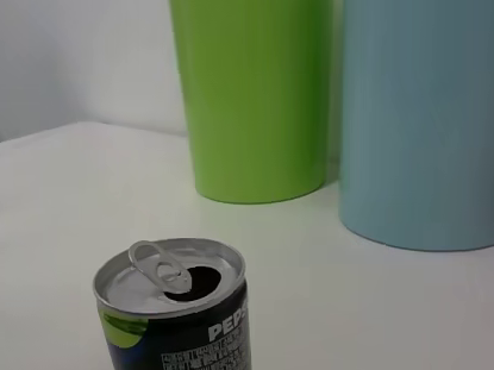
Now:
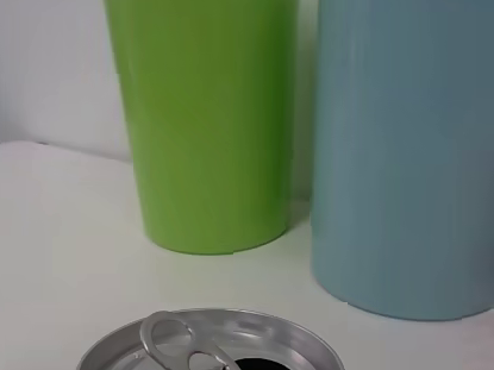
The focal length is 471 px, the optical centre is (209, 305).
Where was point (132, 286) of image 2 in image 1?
[181, 227]
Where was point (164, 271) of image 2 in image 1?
[210, 217]
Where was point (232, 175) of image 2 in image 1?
[271, 131]
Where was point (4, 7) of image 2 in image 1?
[80, 0]
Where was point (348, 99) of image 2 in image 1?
[365, 52]
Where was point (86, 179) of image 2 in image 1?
[145, 150]
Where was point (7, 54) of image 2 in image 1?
[81, 42]
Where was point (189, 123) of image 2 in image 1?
[234, 84]
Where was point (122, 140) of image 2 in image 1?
[178, 117]
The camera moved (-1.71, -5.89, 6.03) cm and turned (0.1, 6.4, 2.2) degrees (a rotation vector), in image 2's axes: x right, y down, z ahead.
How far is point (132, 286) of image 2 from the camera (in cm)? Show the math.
Same point in image 1: (181, 227)
Lens distortion: small
With the camera's turn undone = (181, 227) rotated by (-0.1, -6.4, -2.2) degrees = (125, 229)
Disparity in y = 229 - 286 = -57 px
Pixels from centre = 229 - 305 = -76 px
Depth = (focal length * move down - pixels from centre * move ahead) / disparity = (471 * (-5.89) - (-76) * 6.03) / (-57) = (-2774.19 - (-458.28)) / (-57) = -2315.91 / (-57) = 40.6 cm
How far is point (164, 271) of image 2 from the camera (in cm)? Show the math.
Same point in image 1: (210, 217)
Lens distortion: small
With the camera's turn undone = (210, 217) rotated by (-0.1, -6.4, -2.2) degrees = (154, 218)
Disparity in y = 218 - 271 = -53 px
Pixels from centre = 218 - 305 = -87 px
Depth = (focal length * move down - pixels from centre * move ahead) / disparity = (471 * (-5.89) - (-87) * 6.03) / (-53) = (-2774.19 - (-524.61)) / (-53) = -2249.58 / (-53) = 42.4 cm
